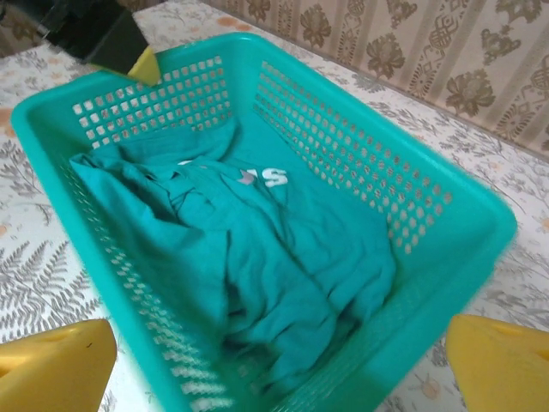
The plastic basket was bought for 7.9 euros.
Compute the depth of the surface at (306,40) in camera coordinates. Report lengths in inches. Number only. 24.3
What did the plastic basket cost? The plastic basket cost 7.9 euros.
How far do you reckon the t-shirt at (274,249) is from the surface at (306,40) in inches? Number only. 18.7
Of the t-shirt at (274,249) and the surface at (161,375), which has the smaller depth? surface at (161,375)
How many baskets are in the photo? One
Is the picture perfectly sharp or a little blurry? A little blurry
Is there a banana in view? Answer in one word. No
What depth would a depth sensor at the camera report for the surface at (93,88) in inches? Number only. 12.2
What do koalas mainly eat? Koalas mainly eat eucalyptus leaves.
